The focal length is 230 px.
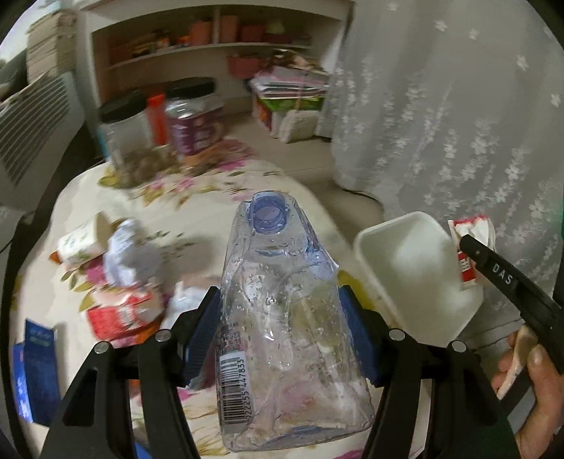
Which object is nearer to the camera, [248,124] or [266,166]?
[266,166]

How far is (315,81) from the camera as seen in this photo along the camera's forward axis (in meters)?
0.844

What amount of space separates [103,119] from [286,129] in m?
0.819

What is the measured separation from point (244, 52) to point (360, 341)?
1313mm

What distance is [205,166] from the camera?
392 millimetres

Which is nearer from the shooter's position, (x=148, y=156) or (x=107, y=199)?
(x=107, y=199)

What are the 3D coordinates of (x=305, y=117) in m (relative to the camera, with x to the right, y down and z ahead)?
(0.103, -0.496, 0.911)

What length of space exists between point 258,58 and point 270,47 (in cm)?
8.7

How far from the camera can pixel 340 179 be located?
775 millimetres

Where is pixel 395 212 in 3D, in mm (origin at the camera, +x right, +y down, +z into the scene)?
(348, -54, 632)

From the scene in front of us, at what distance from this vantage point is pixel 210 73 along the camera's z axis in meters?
0.950

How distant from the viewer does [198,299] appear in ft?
0.712

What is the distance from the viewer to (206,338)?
3.33 inches

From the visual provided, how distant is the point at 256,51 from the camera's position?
92.9cm

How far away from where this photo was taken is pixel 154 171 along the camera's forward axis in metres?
0.375

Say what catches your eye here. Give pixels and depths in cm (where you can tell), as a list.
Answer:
- orange bottle (156, 116): 31.6 cm
- white lace curtain (450, 101)
- red carton (123, 315): 17.2 cm
- small box (41, 374)
- crushed clear plastic bottle (285, 315)
- floral table (167, 196): 34.2 cm

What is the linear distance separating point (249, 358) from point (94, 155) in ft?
4.054

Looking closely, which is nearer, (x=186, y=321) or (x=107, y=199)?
(x=186, y=321)
